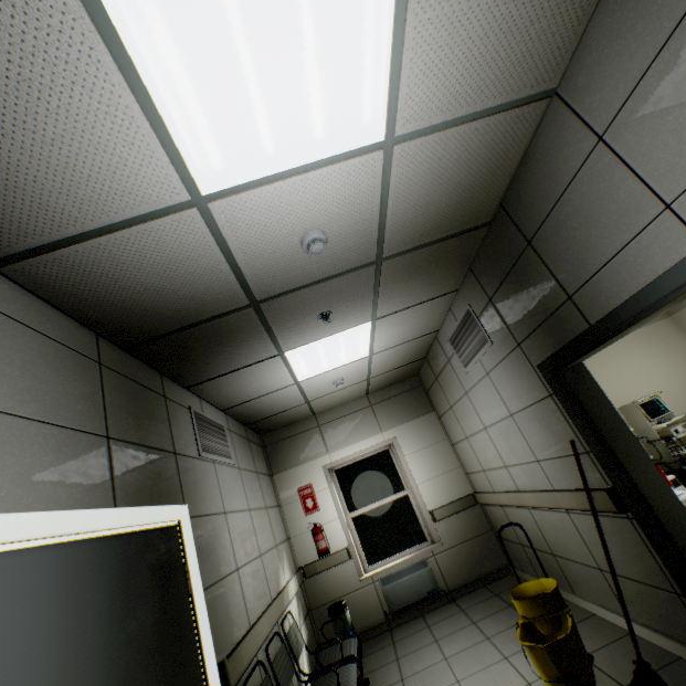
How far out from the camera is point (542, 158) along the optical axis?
218cm

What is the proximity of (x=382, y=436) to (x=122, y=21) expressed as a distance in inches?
229

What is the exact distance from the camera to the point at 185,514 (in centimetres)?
253

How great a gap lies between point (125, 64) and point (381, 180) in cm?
129

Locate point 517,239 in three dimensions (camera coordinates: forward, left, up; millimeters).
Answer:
(2654, -1308, 779)

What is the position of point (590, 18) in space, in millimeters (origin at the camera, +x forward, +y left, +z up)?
(1649, -1149, 1508)

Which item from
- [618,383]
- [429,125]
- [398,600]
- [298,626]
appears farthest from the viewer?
[618,383]

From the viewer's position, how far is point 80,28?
1.06 meters

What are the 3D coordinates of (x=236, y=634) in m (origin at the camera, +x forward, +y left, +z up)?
(2.69, 0.81, -2.23)

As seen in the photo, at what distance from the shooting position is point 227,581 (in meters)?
2.85

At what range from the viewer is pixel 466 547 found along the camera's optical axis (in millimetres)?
5411

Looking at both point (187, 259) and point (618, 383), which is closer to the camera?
point (187, 259)

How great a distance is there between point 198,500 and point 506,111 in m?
3.41

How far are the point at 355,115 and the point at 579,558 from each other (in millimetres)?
4202

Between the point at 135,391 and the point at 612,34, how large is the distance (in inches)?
131

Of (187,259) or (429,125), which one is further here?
(187,259)

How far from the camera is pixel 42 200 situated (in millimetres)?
1451

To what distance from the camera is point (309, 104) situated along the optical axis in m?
1.51

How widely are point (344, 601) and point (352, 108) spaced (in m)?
5.55

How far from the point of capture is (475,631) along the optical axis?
4019mm

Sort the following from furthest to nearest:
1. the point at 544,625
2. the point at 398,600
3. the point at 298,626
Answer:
the point at 398,600
the point at 298,626
the point at 544,625

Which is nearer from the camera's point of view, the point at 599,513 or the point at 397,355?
the point at 599,513

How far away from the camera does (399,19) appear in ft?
4.48
